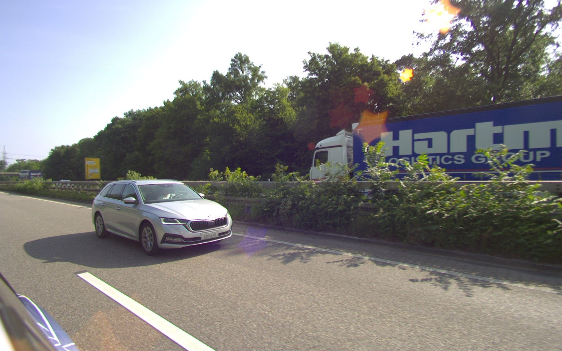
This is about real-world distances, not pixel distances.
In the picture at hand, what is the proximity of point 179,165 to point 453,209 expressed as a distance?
64.2 meters

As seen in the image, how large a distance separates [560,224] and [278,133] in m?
41.9

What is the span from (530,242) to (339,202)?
3616 millimetres

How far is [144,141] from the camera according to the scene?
79100mm

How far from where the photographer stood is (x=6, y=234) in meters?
8.36

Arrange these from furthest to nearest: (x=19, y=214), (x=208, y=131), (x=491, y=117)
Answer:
(x=208, y=131) → (x=19, y=214) → (x=491, y=117)

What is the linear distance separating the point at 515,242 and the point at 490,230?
515 mm

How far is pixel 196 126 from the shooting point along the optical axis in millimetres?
64223

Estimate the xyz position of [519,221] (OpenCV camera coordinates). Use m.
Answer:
(4.15, 0.78, 4.98)

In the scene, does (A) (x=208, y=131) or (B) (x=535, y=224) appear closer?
(B) (x=535, y=224)

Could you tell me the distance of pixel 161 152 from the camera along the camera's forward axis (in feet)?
204

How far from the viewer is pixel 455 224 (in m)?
5.38

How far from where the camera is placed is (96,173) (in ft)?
220

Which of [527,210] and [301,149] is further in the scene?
[301,149]

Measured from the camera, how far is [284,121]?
1920 inches

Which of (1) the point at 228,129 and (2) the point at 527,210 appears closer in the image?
(2) the point at 527,210

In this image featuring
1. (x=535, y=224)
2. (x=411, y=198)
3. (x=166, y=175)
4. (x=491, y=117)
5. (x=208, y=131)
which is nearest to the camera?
(x=535, y=224)

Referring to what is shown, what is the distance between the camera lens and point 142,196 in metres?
8.66

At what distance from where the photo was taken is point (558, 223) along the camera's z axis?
4824 mm

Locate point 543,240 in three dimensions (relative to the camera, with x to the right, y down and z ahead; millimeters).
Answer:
(4209, 1009, 4598)

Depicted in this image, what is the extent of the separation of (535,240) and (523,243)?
0.17 m

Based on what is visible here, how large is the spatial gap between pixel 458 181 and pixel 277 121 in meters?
44.1

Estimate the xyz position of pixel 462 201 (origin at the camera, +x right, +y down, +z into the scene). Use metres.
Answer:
(3.82, 0.53, 6.00)
